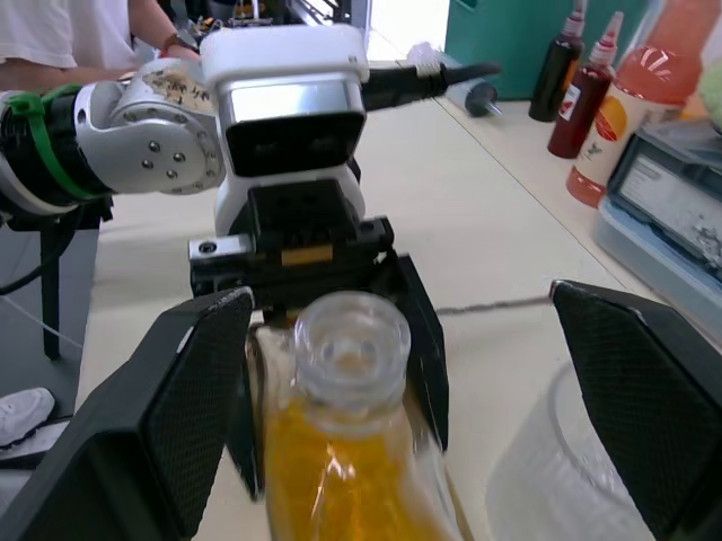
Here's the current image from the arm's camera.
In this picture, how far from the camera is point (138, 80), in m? I'd say 0.213 m.
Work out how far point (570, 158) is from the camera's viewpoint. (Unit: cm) I'd estimate 50.5 cm.
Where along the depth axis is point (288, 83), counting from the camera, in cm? That's 12.4 cm.
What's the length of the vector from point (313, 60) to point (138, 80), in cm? About 13.3 cm.
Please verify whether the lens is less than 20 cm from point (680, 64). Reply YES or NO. NO.
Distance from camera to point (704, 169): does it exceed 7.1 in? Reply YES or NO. YES.
